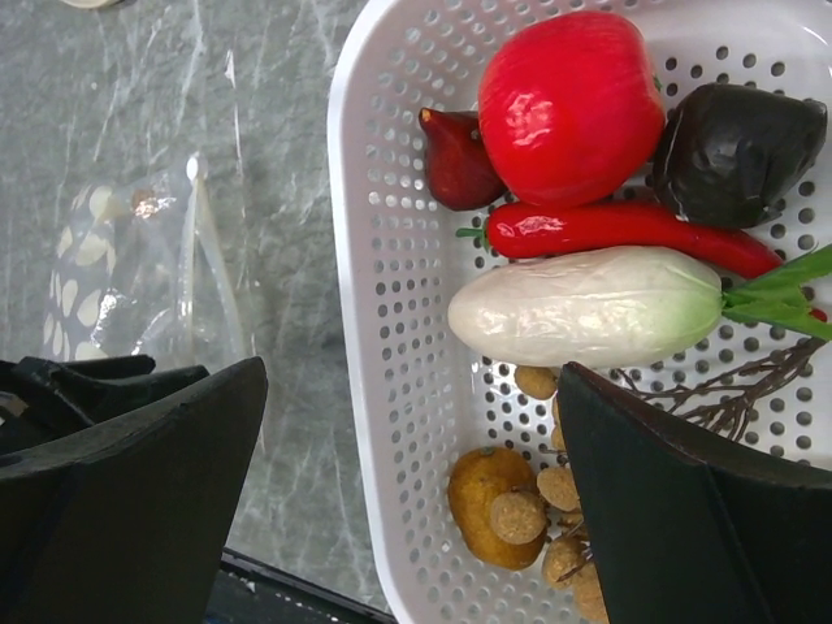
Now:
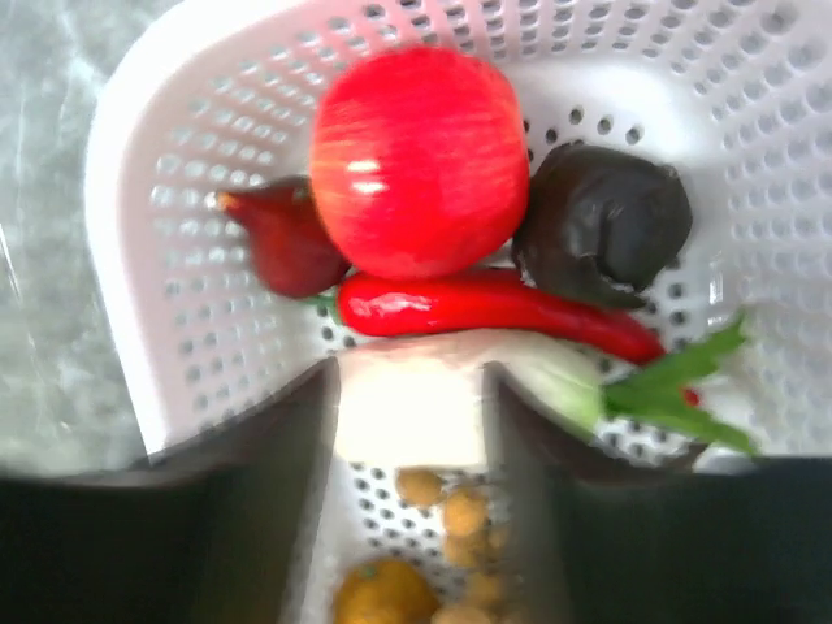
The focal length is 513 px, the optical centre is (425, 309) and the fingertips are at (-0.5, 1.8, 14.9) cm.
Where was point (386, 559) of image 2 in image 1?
[503, 448]
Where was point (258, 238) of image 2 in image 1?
[439, 153]
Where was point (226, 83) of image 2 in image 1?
[435, 17]
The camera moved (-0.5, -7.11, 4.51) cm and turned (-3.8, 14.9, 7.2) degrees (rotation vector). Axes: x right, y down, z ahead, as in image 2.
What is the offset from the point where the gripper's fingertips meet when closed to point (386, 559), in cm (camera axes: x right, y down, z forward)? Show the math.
Match in image 1: (503, 448)
Lens distortion: small
Without the rotation = (503, 448) rotated by (3.8, -14.9, -7.2) degrees = (383, 409)
Parallax in y = 409 − 559 = -150 px
Pixels from centre = 409 − 309 = 100 px
Depth = (focal length × move down − pixels from centre × move ahead) / parallax = (513 × (-7.11) − 100 × 4.51) / (-150) = (-3647.43 − 451) / (-150) = -4098.43 / (-150) = 27.3 cm
Right of the camera ≈ -2.1 cm
Down from the camera ≈ 13.5 cm
Offset = (right, down, depth) − fingertips = (-2.1, 13.5, 27.3) − (-0.5, 1.8, 14.9) = (-1.6, 11.7, 12.4) cm
Is that point where the fingertips would close? no
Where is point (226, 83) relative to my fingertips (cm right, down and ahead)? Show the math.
Match in image 1: (435, 17)
Lens distortion: small
Without the rotation = (435, 17) rotated by (3.8, -14.9, -7.2) degrees = (254, -33)
Parallax in y = -33 − 83 = -116 px
Pixels from centre = -33 − 309 = -342 px
Depth = (focal length × move down − pixels from centre × move ahead) / parallax = (513 × (-7.11) − (-342) × 4.51) / (-116) = (-3647.43 − (-1542.42)) / (-116) = -2105.01 / (-116) = 18.1 cm
Right of the camera = (x − centre x) × depth / focal length = (226 − 425) × 18.1 / 513 = -7.0 cm
Down from the camera = (y − centre y) × depth / focal length = (83 − 309) × 18.1 / 513 = -8.0 cm
Offset = (right, down, depth) − fingertips = (-7.0, -8.0, 18.1) − (-0.5, 1.8, 14.9) = (-6.5, -9.8, 3.2) cm
Is that point where the fingertips would close? no
